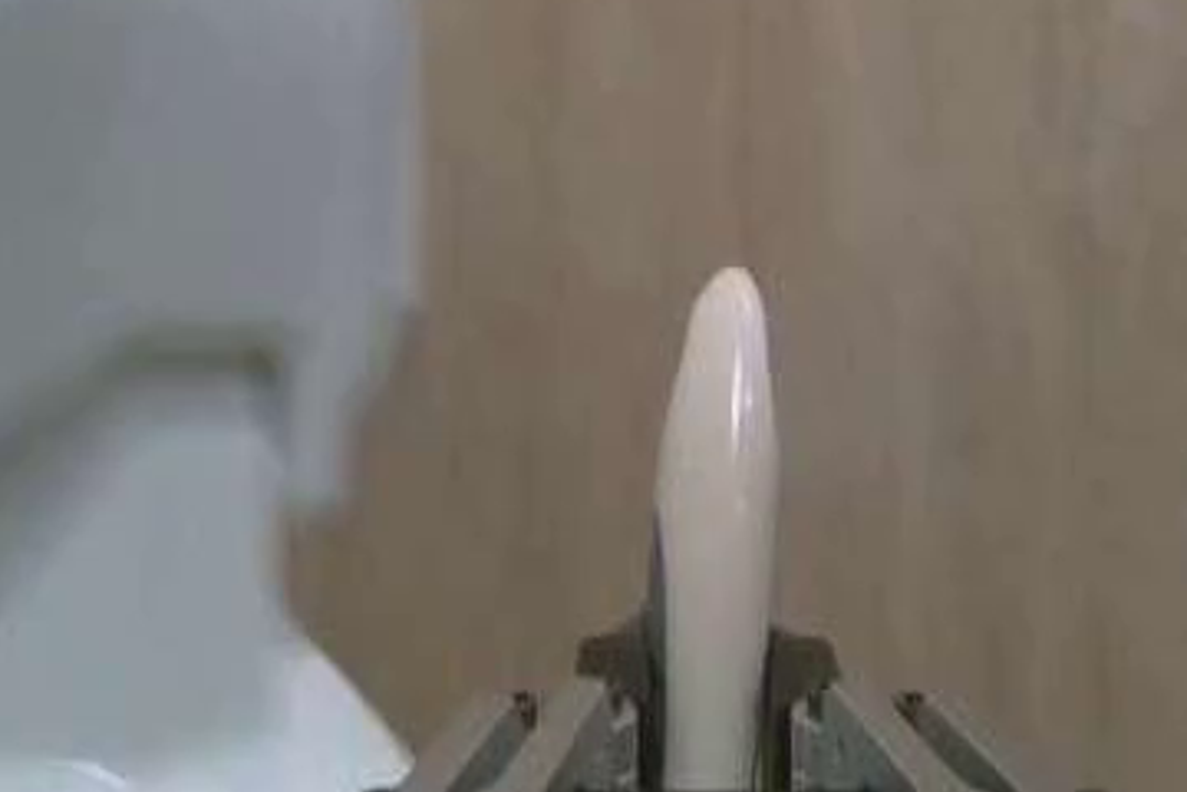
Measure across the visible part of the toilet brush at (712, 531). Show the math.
Physical size ≈ 2.1 cm
Endpoints: (654, 531), (776, 531)
Apparent size = 776 − 654 = 122 px
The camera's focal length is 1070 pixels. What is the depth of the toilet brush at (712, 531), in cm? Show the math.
Distance from the camera = focal length × physical size ÷ apparent size = 1070 × 2.1 ÷ 122 = 18.4 cm
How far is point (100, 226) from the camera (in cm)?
26.4
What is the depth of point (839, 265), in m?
0.489
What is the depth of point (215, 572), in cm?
29.9
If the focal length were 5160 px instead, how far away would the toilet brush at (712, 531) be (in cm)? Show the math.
Distance from the camera = focal length × physical size ÷ apparent size = 5160 × 2.1 ÷ 122 = 88.8 cm
